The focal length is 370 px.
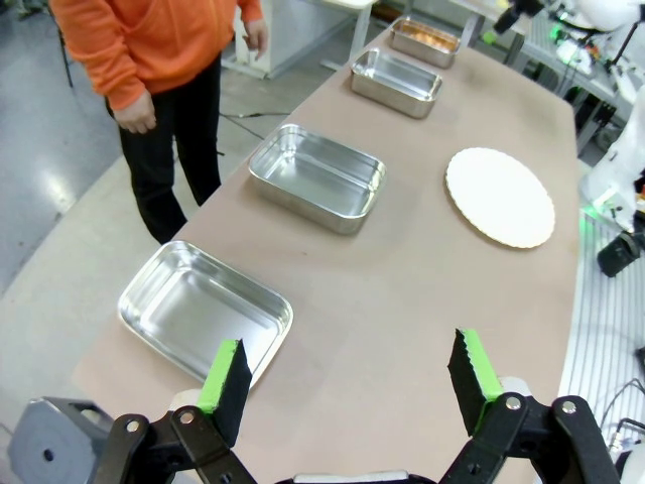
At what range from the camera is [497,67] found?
0.892 metres

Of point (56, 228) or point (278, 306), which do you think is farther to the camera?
point (56, 228)

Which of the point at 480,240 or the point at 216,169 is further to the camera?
the point at 216,169

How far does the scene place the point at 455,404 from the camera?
0.411m

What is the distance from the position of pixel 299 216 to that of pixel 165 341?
0.252 meters

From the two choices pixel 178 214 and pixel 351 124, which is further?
pixel 178 214

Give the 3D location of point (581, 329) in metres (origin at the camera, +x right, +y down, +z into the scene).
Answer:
(0.571, 0.181, 0.652)

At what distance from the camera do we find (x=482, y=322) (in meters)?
0.475

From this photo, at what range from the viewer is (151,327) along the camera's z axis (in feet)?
1.350

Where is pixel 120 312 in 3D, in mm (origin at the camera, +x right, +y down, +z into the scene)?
(-227, 73, 365)

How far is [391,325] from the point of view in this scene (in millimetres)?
458

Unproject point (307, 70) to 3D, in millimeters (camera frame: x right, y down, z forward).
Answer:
(-94, -1155, 2193)

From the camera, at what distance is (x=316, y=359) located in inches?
16.69

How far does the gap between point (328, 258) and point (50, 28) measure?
155.02 inches

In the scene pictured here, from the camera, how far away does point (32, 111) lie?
1.782 meters

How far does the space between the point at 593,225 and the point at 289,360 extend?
0.905m

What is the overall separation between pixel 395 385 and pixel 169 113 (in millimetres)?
843

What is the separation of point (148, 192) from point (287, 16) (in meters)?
1.446

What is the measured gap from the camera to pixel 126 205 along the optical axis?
1530 millimetres

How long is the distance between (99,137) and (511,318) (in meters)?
2.095

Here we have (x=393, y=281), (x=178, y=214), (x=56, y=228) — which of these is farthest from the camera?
(x=56, y=228)

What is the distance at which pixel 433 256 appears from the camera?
1.710ft

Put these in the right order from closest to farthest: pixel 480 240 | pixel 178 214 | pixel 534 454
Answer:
1. pixel 534 454
2. pixel 480 240
3. pixel 178 214
